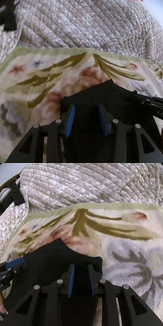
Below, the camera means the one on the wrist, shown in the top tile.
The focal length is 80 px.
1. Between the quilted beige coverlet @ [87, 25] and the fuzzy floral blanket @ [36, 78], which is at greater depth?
the quilted beige coverlet
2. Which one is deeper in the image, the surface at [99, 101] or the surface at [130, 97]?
the surface at [130, 97]
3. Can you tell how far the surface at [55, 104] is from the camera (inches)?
around 5.9 inches
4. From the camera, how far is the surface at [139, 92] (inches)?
around 7.8 inches
